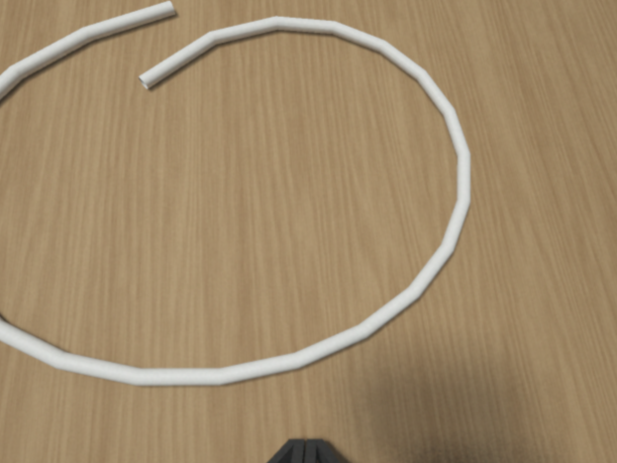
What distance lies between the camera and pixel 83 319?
0.428 ft

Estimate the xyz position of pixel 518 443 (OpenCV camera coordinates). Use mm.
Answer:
(68, 69, 125)

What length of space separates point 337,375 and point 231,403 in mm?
34

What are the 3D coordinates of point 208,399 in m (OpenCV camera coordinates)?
(-0.031, 0.052, 0.125)

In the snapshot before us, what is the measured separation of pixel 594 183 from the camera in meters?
0.157

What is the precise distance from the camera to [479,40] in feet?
0.584

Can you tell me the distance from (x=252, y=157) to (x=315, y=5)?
3.21 inches

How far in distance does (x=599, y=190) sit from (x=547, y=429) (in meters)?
0.096

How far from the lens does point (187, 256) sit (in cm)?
13.9

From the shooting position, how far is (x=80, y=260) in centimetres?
13.7

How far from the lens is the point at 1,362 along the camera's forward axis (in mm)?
126

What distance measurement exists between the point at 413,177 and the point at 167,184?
92 mm

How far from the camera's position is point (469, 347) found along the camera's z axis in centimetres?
13.4

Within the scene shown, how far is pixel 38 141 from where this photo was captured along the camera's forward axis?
15.0 cm

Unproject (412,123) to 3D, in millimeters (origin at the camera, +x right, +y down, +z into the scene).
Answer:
(43, -44, 161)

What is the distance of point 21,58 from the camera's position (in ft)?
0.527
